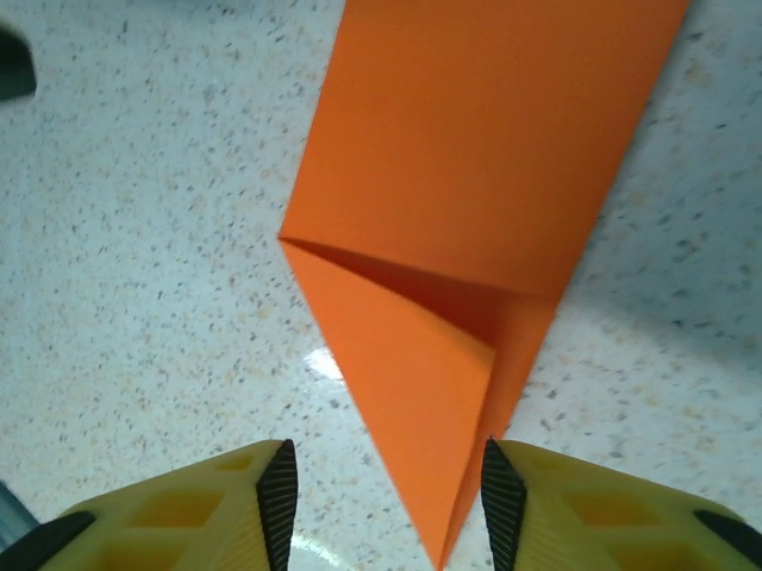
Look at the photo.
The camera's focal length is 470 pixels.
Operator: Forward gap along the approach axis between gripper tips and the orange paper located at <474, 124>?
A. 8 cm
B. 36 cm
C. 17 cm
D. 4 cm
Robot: A
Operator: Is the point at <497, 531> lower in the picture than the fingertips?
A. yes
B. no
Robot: A
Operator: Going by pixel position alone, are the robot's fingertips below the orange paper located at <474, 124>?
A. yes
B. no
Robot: A
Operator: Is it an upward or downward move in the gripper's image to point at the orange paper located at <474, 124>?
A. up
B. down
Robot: A
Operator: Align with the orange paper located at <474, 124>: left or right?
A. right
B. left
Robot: A
